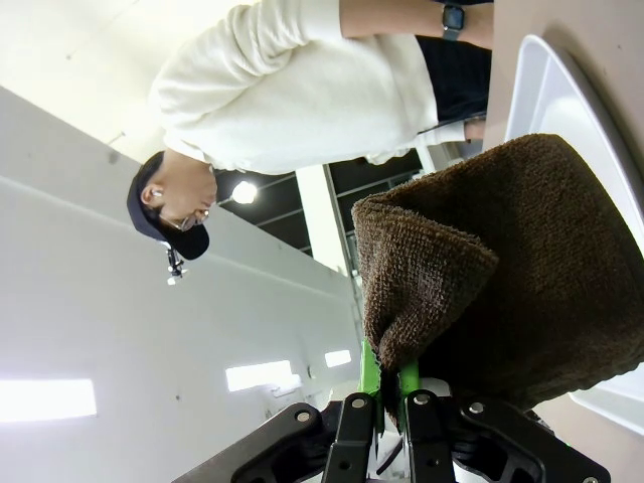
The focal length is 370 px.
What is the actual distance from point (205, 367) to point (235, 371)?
0.362 metres

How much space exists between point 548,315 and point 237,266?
326.3cm

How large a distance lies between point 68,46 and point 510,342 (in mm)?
3478

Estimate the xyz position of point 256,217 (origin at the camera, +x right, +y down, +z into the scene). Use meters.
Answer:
(-1.170, -0.668, 6.978)

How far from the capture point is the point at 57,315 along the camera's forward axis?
56.50 inches

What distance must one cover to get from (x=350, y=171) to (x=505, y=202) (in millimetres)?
7081

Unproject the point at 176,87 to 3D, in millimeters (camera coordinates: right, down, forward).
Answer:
(-259, -306, 599)

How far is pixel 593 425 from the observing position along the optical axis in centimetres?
34.9

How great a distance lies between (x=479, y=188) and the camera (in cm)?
11.9

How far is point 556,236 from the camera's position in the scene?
110mm

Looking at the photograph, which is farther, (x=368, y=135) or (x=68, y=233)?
(x=68, y=233)

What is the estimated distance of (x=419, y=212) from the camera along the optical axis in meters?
0.124

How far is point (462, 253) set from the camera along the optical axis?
0.102 m

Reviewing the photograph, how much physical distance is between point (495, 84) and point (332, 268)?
242.22 inches

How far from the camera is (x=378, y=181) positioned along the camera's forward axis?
6824 millimetres

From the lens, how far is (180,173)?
2.635ft

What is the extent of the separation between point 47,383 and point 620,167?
189.0 cm

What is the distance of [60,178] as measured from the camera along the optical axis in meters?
1.572

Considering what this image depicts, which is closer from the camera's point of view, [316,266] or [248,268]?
[248,268]

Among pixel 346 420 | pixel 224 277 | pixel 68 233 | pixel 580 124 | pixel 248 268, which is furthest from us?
pixel 248 268

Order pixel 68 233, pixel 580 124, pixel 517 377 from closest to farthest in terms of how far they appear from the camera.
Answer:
pixel 517 377
pixel 580 124
pixel 68 233

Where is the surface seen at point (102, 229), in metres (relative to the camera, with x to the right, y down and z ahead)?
(-1.229, -0.130, 1.857)

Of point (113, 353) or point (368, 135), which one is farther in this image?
point (113, 353)
